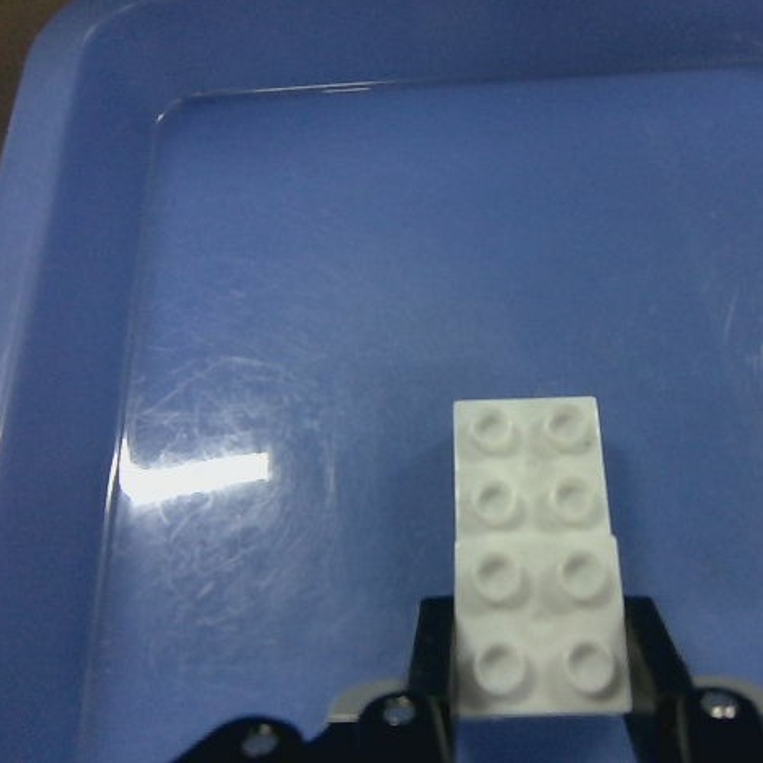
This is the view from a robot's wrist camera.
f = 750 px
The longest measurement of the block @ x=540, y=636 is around 6 cm.
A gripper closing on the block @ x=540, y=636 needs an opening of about 3 cm.
